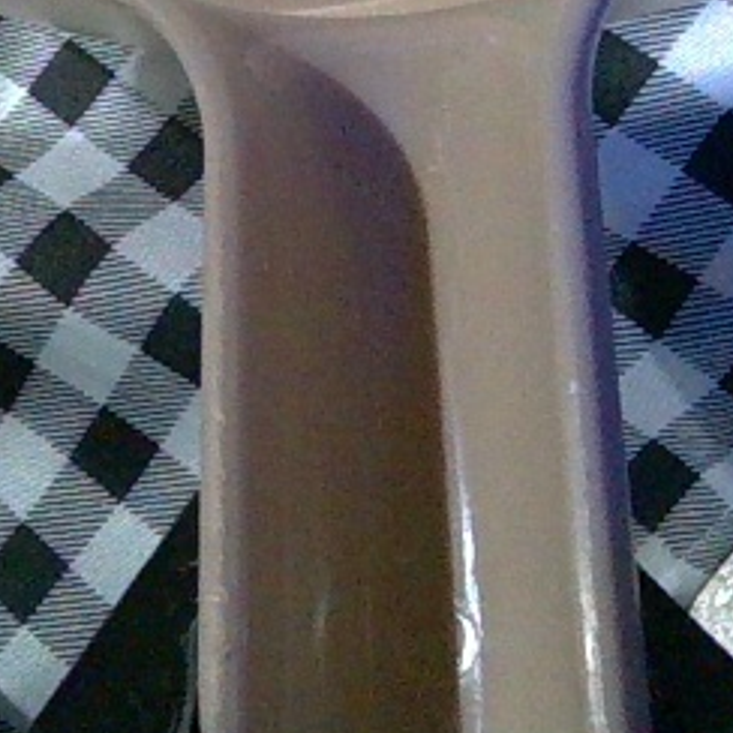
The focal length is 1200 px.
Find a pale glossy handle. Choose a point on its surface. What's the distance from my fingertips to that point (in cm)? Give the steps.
Where the fingertips would meet: pixel (377, 515), depth ≈ 10.2 cm
Pale glossy handle: pixel (425, 719), depth ≈ 8.1 cm
Ahead = object depth - fingertip depth = 8.1 - 10.2 = -2.1 cm
Right of the fingertips ≈ 0.1 cm
Down from the fingertips ≈ 1.0 cm
Total distance = sqrt(ahead^2 + right^2 + down^2) = sqrt((-2.1)^2 + 0.1^2 + 1.0^2) = 2.3 cm
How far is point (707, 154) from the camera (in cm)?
15.2
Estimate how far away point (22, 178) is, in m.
0.17
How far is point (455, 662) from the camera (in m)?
0.08
